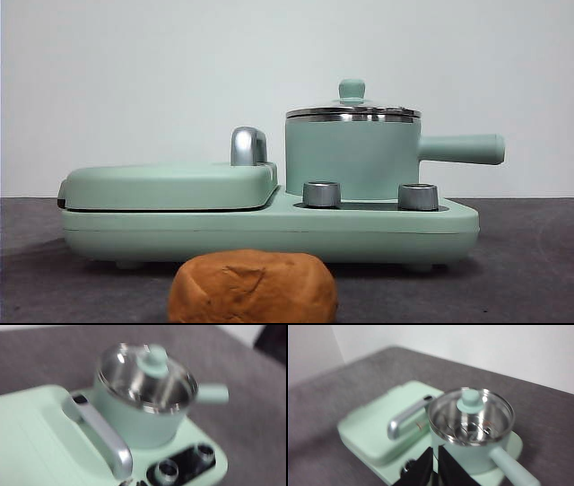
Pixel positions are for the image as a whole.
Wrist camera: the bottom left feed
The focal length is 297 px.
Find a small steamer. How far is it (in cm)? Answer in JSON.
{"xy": [143, 416], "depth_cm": 40.2}
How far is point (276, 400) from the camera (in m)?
0.778
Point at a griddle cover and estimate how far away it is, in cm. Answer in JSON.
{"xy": [26, 458], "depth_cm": 36.5}
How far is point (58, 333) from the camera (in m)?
0.751
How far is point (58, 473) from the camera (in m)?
0.360
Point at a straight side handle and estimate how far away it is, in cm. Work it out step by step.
Position in the image: (209, 392)
Edges: (212, 403), (212, 383)
Apparent span = 403 - 383 = 20 px
Real span ≈ 3.7 cm
Depth = focal length · real span / apparent span = 297 · 3.7 / 20 = 54.9 cm
